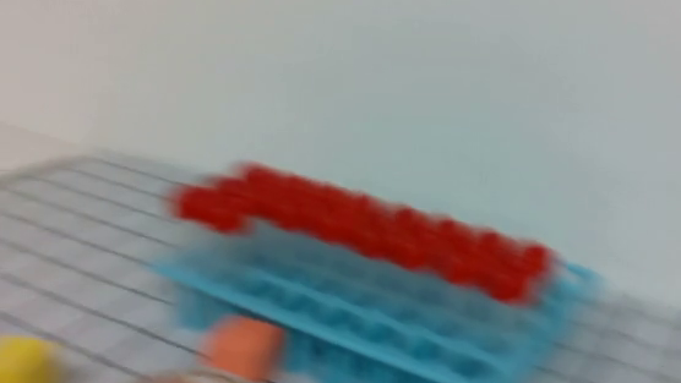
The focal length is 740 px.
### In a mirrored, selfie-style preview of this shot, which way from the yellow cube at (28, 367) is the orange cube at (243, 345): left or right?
Left.

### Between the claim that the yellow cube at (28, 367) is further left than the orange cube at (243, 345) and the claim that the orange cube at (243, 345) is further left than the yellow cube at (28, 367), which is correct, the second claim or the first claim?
The first claim.

